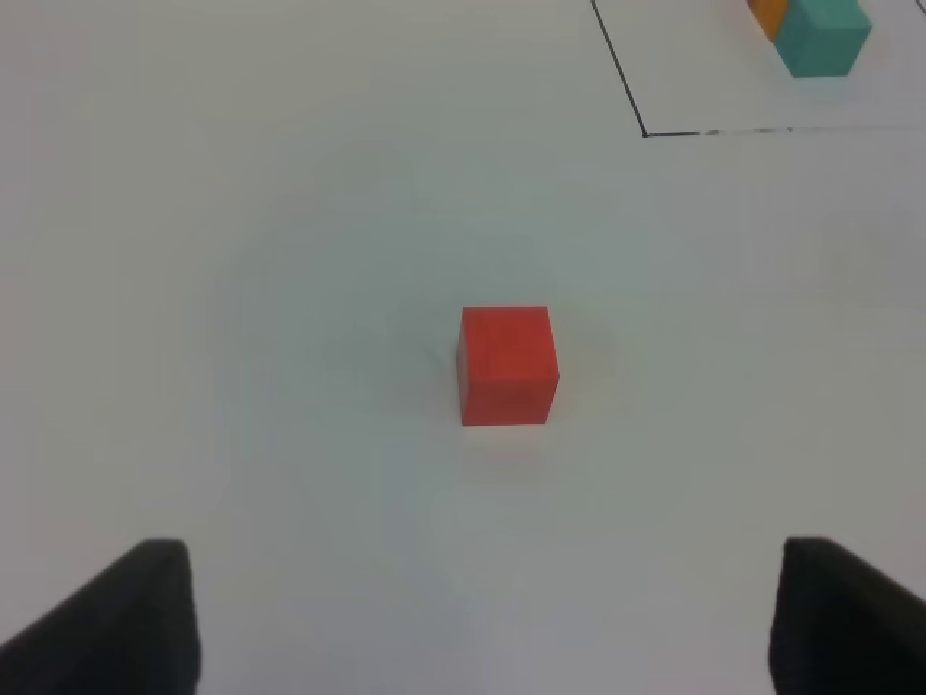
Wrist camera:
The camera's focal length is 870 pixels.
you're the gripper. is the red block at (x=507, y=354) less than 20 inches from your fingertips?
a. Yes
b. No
a
